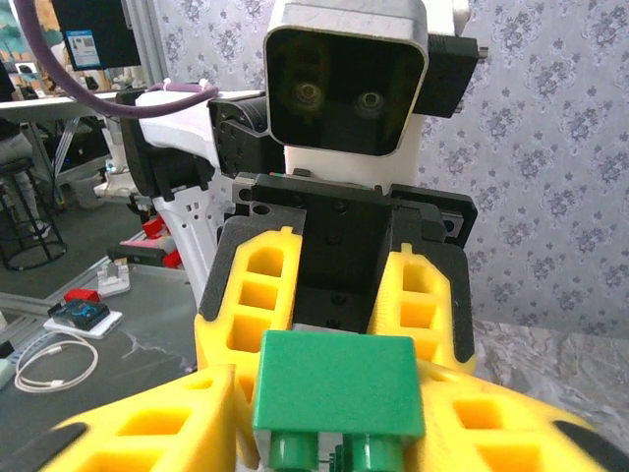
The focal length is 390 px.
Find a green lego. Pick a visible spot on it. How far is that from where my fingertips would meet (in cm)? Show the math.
Where the fingertips would meet: pixel (320, 381), depth ≈ 9.3 cm
Green lego: pixel (348, 383), depth ≈ 7.3 cm
Forward = object depth - fingertip depth = 7.3 - 9.3 = -2.0 cm
Right of the fingertips ≈ 0.5 cm
Down from the fingertips ≈ -0.7 cm
Total distance = sqrt(forward^2 + right^2 + down^2) = sqrt((-2.0)^2 + 0.5^2 + (-0.7)^2) = 2.2 cm
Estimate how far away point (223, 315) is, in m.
0.105
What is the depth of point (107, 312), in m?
0.796
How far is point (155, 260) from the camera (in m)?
0.947
